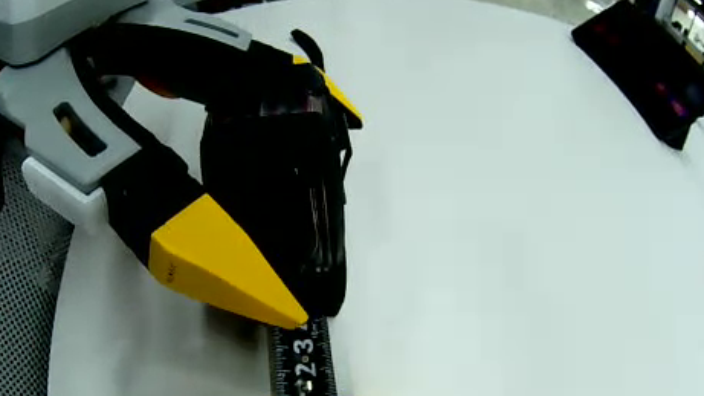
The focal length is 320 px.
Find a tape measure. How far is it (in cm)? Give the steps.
Position in the image: (301, 363)
Edges: (270, 376), (334, 367)
Size in the image = √((334 − 270)² + (376 − 367)²) = 65 px
Real size ≈ 2.4 cm
Distance from the camera = focal length × real size ÷ size in the image = 320 × 2.4 ÷ 65 = 11.8 cm
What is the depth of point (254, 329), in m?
0.147
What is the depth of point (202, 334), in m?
0.147
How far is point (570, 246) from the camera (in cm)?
14.7
